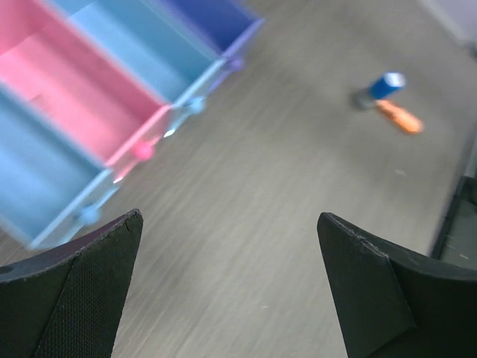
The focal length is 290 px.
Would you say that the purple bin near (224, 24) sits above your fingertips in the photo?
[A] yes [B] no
A
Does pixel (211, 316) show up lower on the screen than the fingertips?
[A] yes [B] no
A
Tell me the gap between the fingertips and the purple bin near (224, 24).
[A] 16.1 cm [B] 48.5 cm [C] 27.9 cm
C
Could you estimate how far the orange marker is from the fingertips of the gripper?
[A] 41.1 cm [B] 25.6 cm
A
